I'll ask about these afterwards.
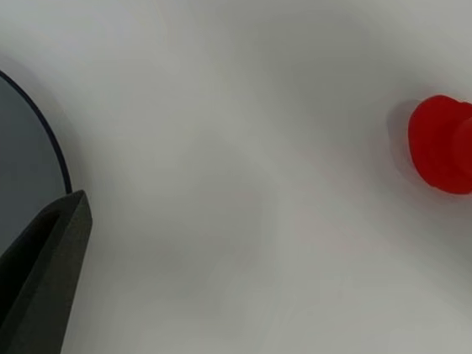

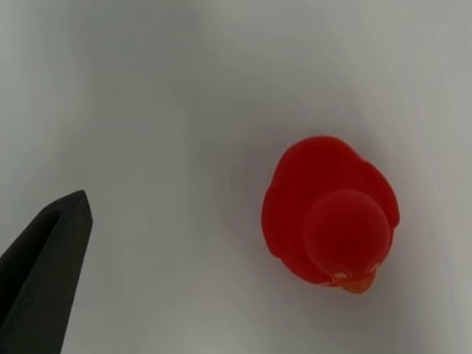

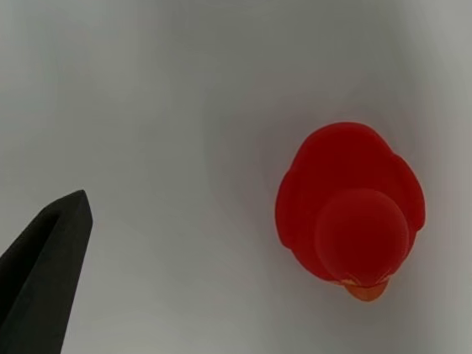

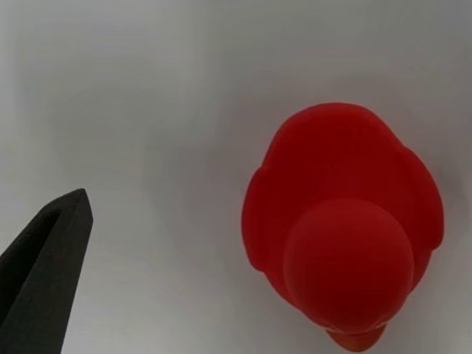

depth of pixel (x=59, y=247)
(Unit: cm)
10 cm
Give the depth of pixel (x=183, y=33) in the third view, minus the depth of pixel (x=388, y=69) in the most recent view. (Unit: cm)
6 cm
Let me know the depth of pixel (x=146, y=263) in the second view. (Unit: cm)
20 cm
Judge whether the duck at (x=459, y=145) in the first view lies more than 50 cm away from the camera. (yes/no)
no
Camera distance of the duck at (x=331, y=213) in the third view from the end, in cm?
17 cm
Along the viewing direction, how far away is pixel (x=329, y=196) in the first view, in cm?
28 cm
